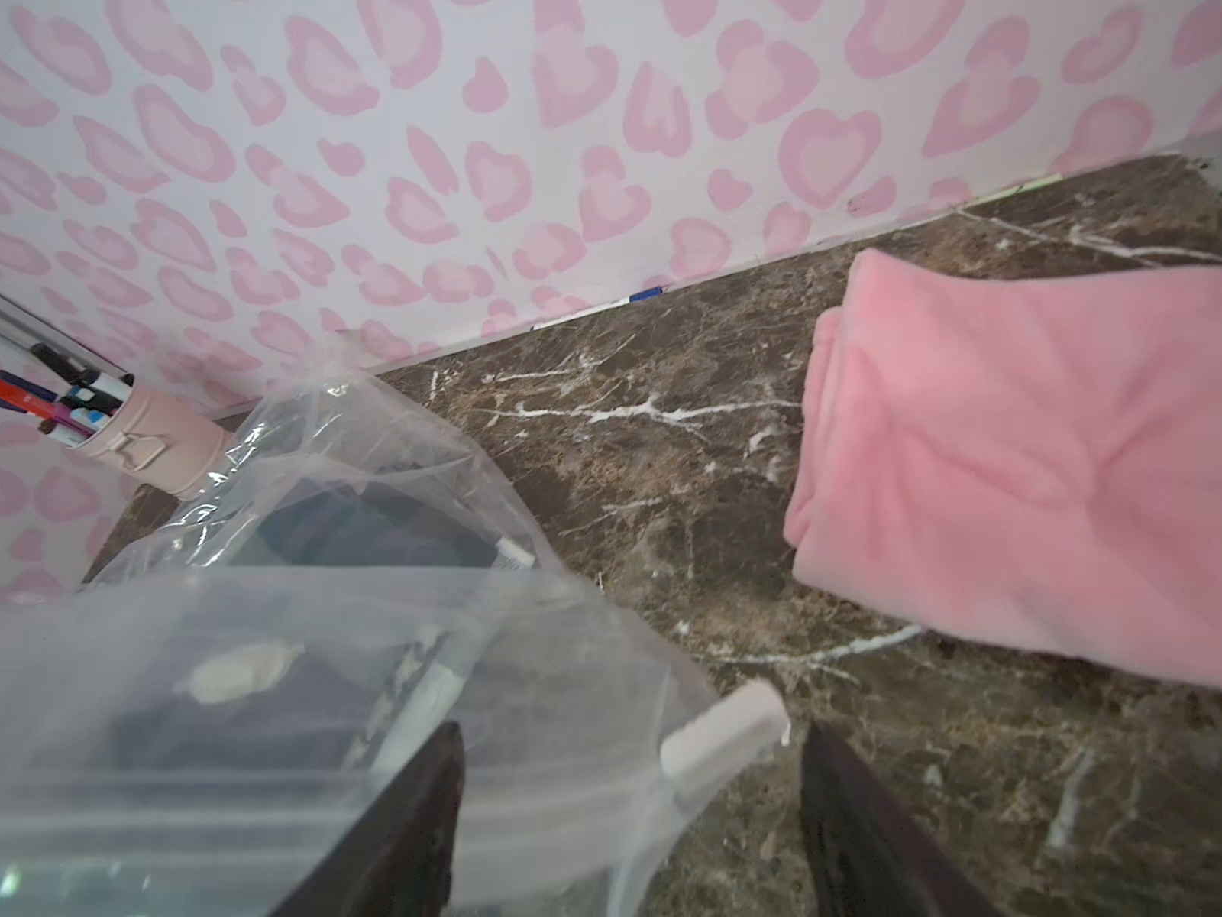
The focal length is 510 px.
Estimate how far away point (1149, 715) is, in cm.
22.3
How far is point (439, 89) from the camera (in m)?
0.387
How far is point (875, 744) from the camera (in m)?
0.254
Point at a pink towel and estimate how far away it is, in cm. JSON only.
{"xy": [1084, 472], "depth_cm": 24.4}
